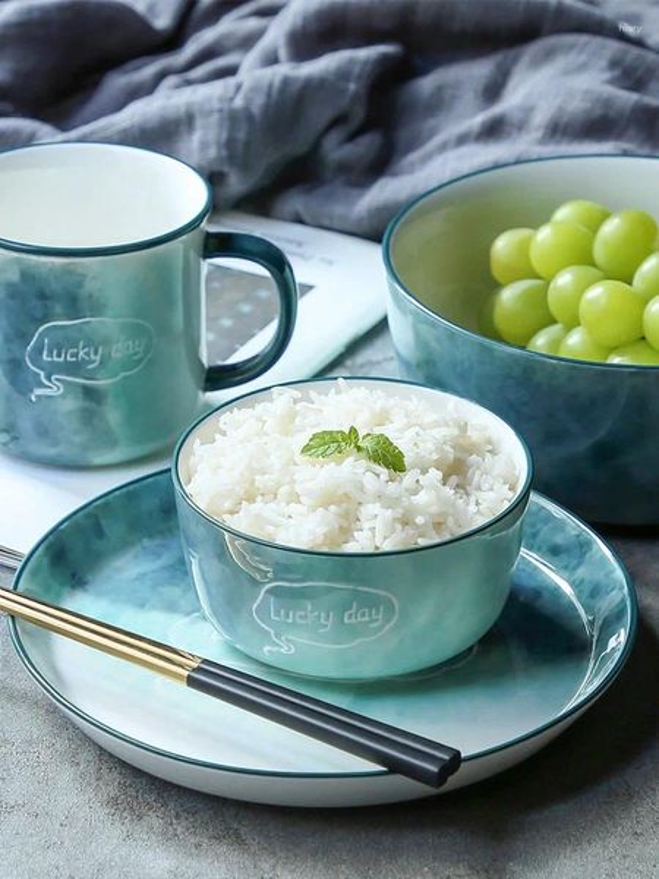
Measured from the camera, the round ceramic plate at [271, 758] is 648 millimetres away.
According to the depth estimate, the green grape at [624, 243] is 823 millimetres from the camera.
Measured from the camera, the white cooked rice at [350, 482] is 668 millimetres away.
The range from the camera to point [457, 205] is 901 millimetres.
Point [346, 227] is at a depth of 1053 millimetres.
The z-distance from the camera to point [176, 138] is 1053 millimetres.
